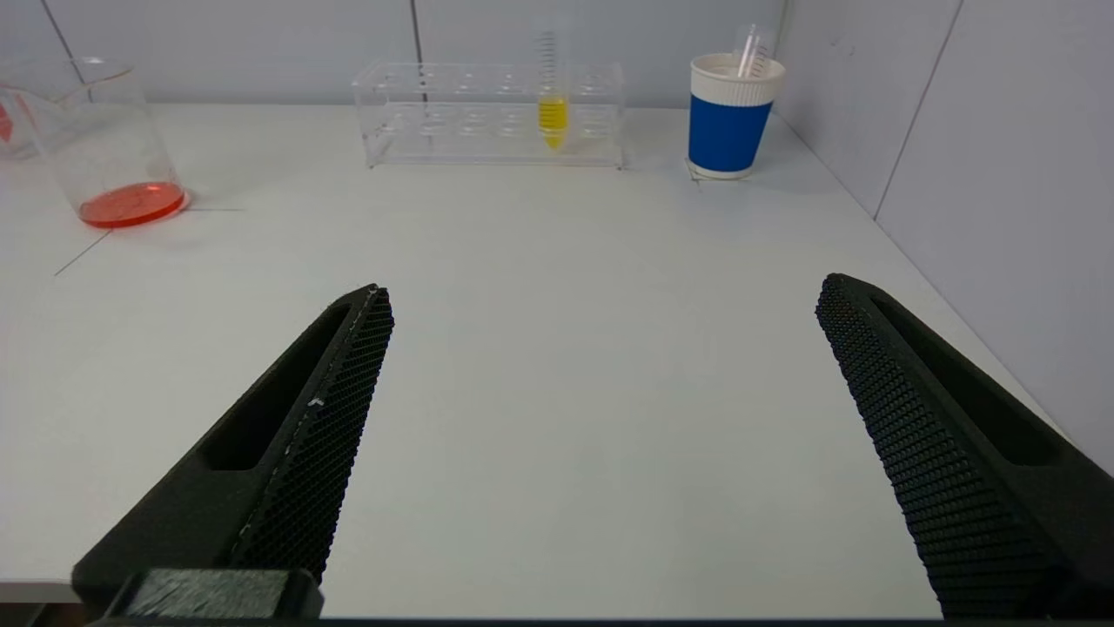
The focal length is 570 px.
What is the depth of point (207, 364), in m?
0.31
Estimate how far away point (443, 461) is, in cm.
26.0
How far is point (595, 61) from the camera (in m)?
0.65
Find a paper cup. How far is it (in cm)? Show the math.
Position in the image: (733, 98)
Opposite edges: (734, 178), (737, 76)
Span in pixels = √((737 - 734)² + (178 - 76)²) = 102 px
Physical span ≈ 8.6 cm
Distance from the camera = focal length × physical span / span in pixels = 570 × 8.6 / 102 = 48.1 cm
